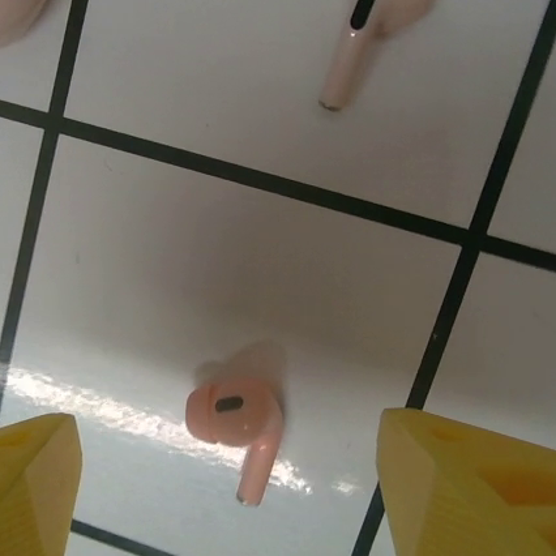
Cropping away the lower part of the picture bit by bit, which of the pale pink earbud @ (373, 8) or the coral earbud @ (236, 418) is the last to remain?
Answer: The pale pink earbud
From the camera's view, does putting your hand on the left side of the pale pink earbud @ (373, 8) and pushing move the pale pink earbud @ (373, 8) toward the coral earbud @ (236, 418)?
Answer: No
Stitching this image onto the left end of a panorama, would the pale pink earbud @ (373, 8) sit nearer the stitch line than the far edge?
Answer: Yes
